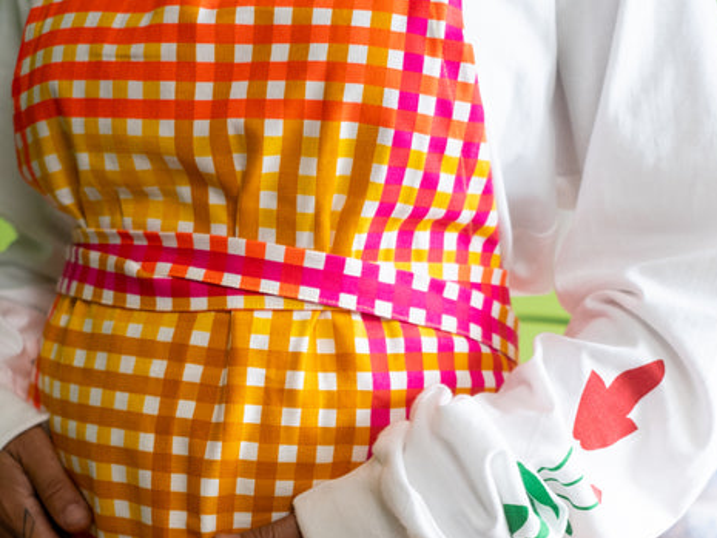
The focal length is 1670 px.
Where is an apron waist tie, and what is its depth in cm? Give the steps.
Pixel: (282, 281)
Edges: (70, 259), (511, 309)
Size in the image = √((511 - 70)² + (309 - 259)²) = 444 px
Real size ≈ 28.2 cm
Depth = focal length × real size / size in the image = 1670 × 28.2 / 444 = 106.1 cm
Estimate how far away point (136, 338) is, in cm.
107.6
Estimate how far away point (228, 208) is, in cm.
105.3
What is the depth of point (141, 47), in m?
1.048
